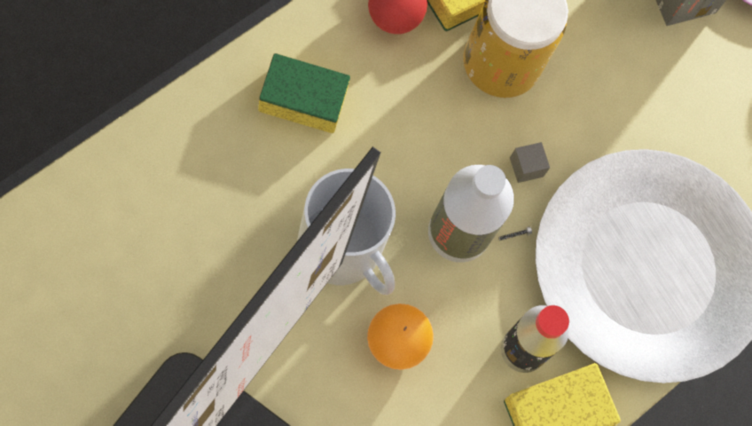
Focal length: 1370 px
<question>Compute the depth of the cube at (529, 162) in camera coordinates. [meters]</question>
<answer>approximately 1.46 m</answer>
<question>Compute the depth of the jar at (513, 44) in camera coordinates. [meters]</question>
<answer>approximately 1.39 m</answer>
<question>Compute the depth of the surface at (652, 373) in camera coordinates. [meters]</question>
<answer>approximately 1.41 m</answer>
